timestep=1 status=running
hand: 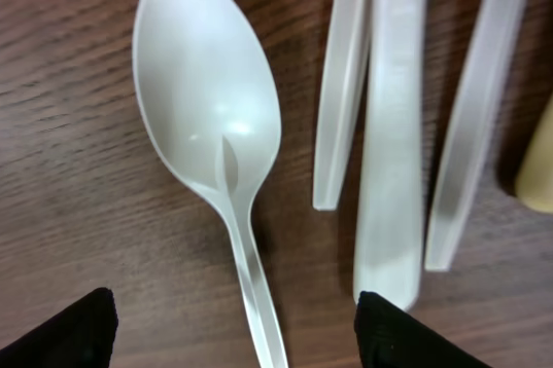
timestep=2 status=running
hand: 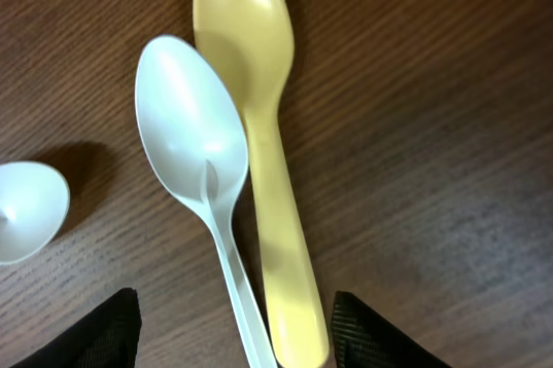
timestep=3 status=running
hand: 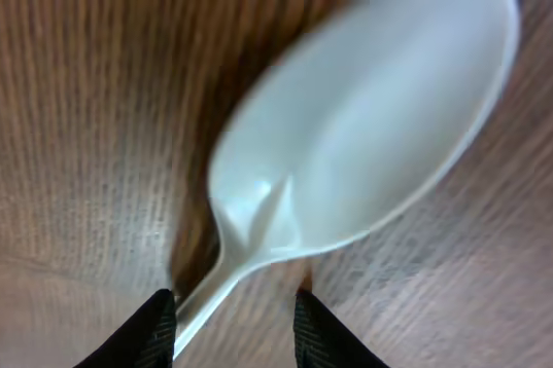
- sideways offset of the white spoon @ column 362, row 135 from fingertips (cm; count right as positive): 2.6
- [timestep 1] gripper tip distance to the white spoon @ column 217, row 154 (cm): 4.4
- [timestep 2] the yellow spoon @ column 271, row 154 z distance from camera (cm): 12.2
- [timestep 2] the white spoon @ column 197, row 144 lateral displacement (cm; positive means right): -1.4
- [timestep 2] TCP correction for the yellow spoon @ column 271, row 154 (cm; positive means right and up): 1.3, 3.0
